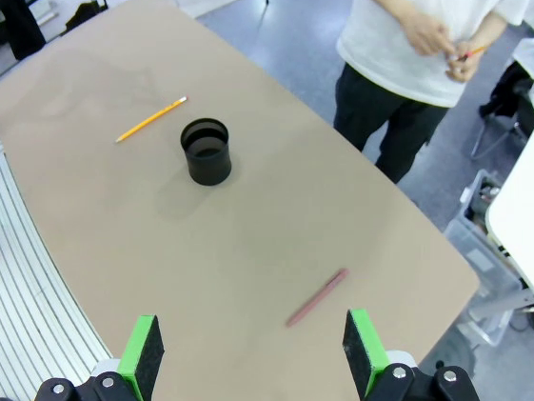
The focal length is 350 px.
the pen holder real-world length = 12 cm
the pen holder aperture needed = 7 cm
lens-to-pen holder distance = 61 cm
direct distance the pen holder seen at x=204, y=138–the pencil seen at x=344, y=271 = 34 cm
